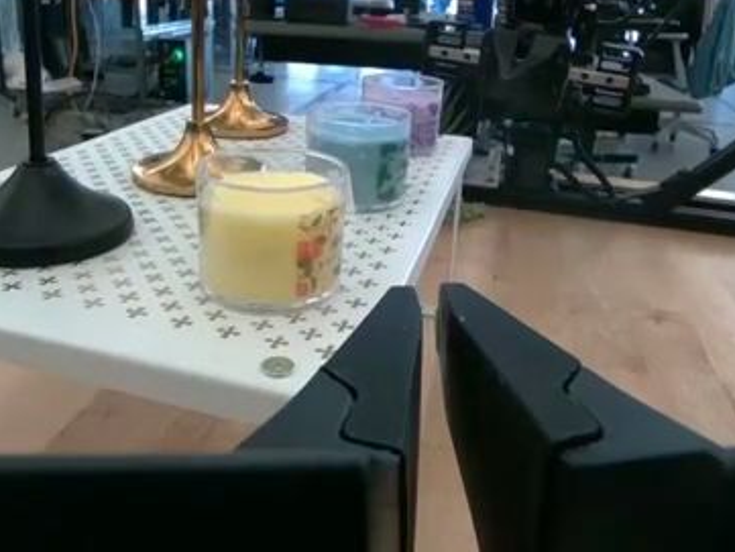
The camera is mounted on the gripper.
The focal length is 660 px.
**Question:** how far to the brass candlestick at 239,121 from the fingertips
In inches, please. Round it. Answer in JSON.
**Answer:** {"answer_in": 13}

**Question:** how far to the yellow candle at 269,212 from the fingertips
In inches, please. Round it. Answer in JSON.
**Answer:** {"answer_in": 4}

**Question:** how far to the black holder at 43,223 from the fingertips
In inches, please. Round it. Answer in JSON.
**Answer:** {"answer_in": 7}

